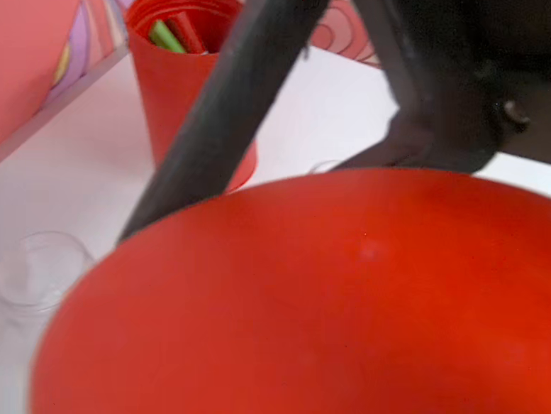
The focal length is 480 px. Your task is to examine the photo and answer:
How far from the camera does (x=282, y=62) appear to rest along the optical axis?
0.09 meters

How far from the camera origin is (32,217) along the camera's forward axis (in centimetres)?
47.9

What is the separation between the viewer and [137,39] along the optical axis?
388 millimetres

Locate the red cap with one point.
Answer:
(325, 351)

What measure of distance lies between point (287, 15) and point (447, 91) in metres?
0.04

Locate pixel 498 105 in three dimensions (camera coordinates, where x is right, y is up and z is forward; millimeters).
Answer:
(55, 23, 109)

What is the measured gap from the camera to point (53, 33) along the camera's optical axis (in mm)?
581

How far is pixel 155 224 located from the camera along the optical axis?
8.0cm

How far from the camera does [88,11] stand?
61.5 cm

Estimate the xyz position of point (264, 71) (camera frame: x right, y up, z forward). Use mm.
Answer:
(-1, 22, 86)

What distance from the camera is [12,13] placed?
1.744ft

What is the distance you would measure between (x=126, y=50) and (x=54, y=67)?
0.314 feet

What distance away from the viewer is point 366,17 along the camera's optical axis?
100mm

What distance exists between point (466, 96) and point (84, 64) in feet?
2.00
